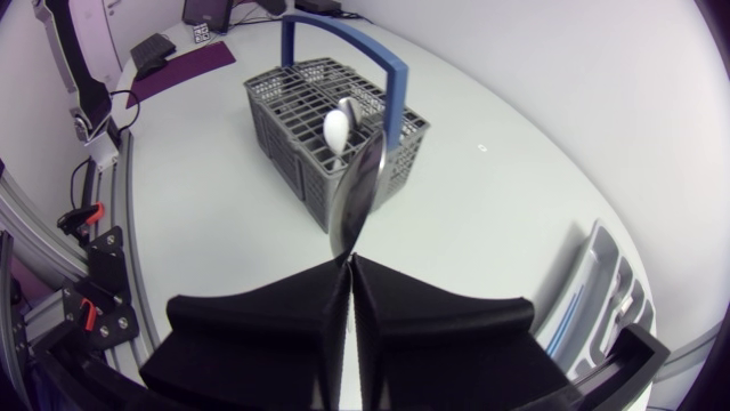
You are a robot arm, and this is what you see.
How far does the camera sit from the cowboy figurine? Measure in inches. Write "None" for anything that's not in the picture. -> None
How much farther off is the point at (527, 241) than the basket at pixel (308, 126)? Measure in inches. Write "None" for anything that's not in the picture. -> 3.0 in
